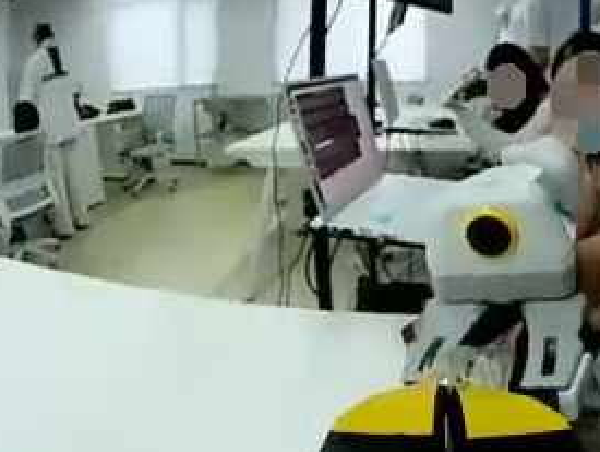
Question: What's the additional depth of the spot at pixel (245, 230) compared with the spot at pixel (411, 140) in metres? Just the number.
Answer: 1.75

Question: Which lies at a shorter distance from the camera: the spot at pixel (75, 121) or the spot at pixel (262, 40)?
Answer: spot at pixel (75, 121)

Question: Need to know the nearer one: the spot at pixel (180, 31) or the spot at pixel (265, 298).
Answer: spot at pixel (265, 298)

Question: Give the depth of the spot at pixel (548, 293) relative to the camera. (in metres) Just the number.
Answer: 0.21

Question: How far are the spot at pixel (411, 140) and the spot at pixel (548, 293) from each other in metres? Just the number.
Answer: 1.40

